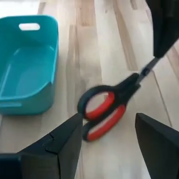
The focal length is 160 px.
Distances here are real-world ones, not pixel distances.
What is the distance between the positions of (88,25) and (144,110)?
0.215 metres

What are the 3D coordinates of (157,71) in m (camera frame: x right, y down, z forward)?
(0.114, -0.030, 0.264)

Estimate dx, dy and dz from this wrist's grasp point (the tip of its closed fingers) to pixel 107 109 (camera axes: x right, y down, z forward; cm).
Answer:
(0.6, 0.2, 7.2)

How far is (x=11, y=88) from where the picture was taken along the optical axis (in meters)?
0.252

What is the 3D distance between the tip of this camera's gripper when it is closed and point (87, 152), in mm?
105

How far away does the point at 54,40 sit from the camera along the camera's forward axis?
28.0cm

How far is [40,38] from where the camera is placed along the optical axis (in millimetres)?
285

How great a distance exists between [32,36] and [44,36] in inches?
0.84

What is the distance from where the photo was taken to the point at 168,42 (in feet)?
0.638

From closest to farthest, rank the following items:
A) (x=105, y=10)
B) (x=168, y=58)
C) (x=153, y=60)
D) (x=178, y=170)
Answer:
(x=178, y=170), (x=153, y=60), (x=168, y=58), (x=105, y=10)

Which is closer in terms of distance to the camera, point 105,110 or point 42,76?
point 105,110

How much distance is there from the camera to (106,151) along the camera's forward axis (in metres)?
0.195

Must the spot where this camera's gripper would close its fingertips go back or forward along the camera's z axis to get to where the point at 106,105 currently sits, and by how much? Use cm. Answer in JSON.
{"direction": "forward", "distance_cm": 7.0}

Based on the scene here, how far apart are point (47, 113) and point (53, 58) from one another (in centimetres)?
10.5

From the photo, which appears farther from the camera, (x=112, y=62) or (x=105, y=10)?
(x=105, y=10)

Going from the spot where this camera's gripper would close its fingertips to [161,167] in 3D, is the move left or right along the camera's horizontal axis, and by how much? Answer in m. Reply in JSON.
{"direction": "right", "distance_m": 0.019}

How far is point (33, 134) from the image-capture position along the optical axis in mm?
212

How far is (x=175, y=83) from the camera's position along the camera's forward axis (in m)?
0.249

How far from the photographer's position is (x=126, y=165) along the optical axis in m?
0.186

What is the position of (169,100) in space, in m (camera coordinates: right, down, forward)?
(0.118, 0.016, 0.232)

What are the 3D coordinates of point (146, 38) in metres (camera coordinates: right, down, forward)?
(0.113, -0.101, 0.312)

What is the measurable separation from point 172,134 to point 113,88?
107 millimetres

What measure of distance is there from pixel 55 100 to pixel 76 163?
0.158 meters

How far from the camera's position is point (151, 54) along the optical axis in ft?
0.942

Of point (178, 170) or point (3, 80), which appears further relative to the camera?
point (3, 80)

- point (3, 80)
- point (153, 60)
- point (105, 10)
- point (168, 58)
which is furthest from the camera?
point (105, 10)

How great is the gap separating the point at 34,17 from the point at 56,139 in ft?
0.807
